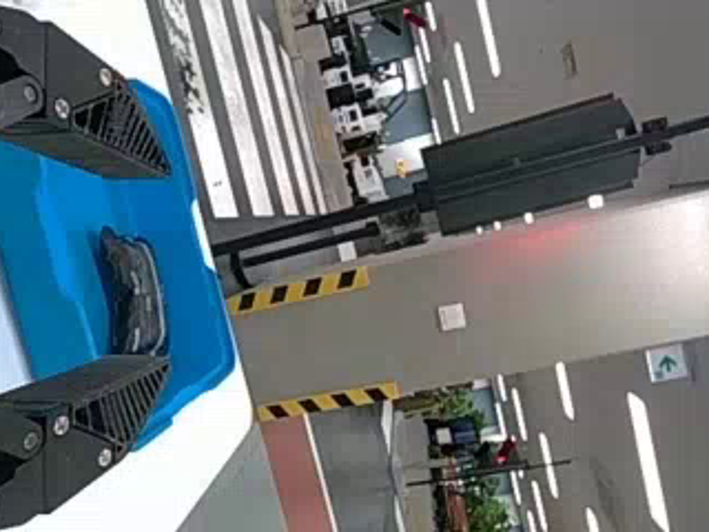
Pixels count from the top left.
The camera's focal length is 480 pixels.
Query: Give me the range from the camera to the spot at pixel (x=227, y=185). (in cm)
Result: approx. 303.7 centimetres
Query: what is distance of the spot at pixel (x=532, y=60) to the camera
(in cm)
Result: approx. 513.8 centimetres
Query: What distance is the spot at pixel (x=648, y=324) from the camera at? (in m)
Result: approx. 2.422 metres
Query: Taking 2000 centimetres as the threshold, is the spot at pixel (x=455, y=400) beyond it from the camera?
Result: no
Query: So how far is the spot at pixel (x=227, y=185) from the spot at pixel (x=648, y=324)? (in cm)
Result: approx. 247.2 centimetres
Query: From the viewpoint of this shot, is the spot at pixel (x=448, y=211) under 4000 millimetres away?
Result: yes
